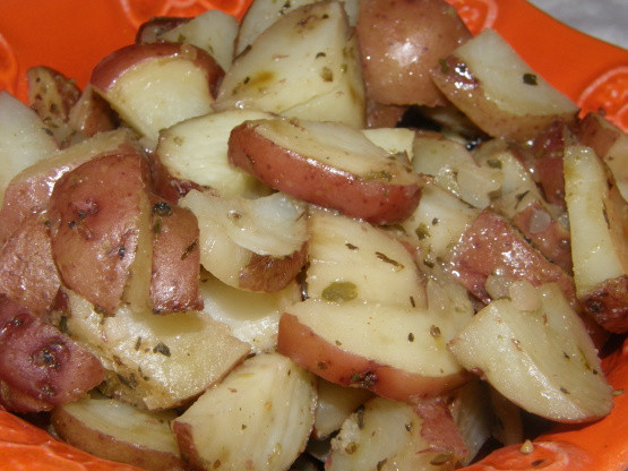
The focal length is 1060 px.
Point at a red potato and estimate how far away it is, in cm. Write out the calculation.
Pixel: (326, 167)
Edges: (231, 135), (419, 198)
Size in pixels = √((419 − 231)² + (198 − 135)²) = 198 px
Real size ≈ 4.5 cm
Depth = focal length × real size / size in pixels = 1060 × 4.5 / 198 = 24.1 cm
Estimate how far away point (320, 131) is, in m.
0.250
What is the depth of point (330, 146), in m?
0.246
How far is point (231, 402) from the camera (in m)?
0.224
